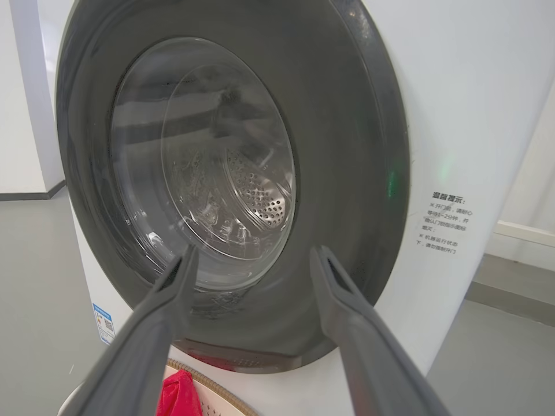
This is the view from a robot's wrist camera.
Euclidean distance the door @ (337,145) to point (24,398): 27.7 in.
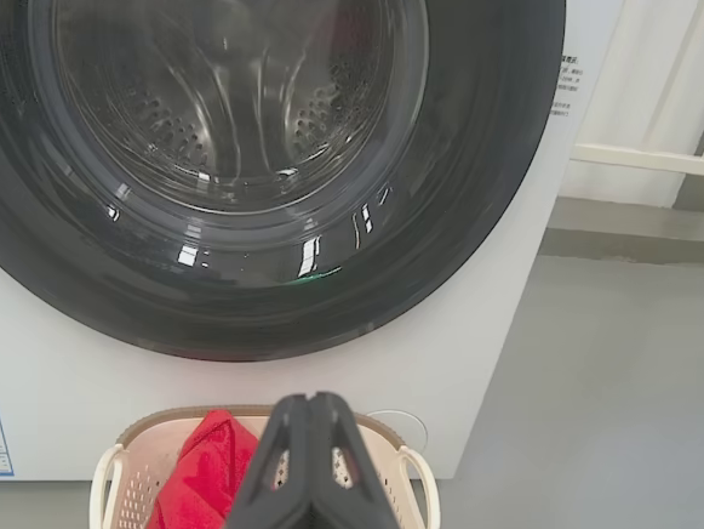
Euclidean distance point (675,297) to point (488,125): 41.2 in.
